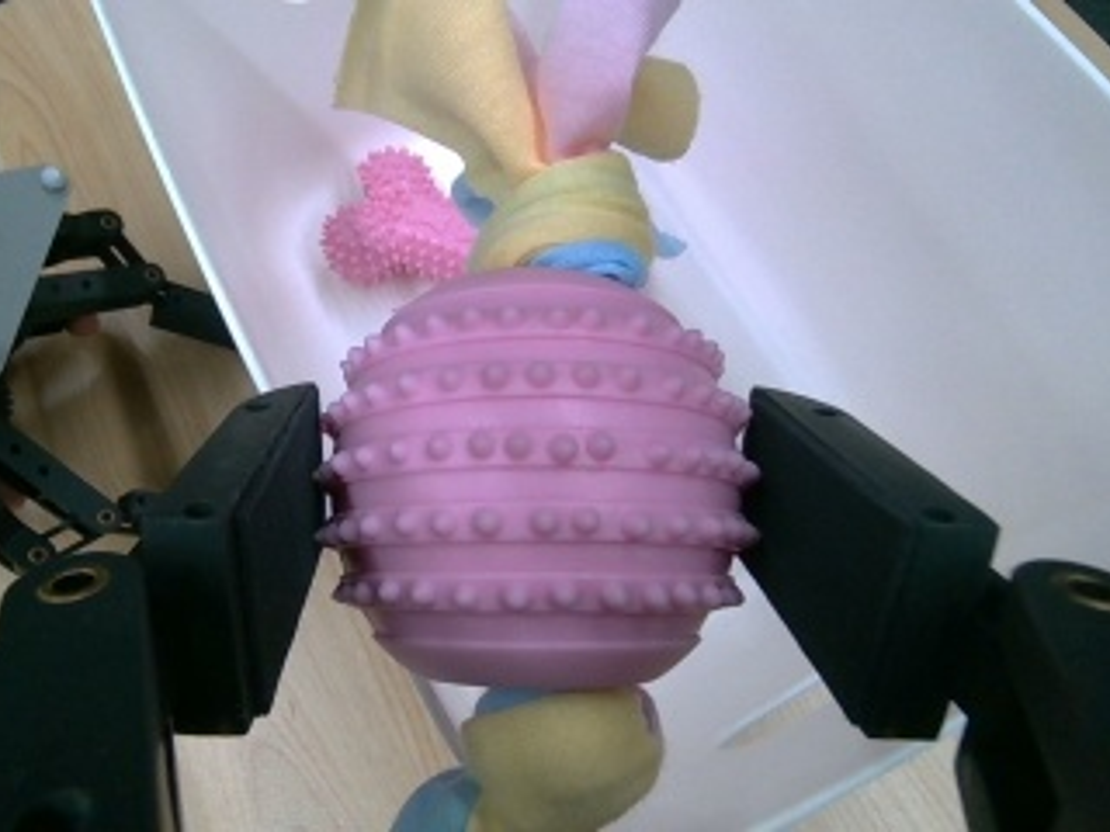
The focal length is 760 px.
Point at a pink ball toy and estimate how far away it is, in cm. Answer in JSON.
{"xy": [539, 473], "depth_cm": 7.7}
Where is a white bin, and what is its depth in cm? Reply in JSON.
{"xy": [934, 206], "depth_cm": 20.7}
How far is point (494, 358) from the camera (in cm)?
8.1
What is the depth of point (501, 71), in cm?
9.9
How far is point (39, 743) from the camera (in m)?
0.05
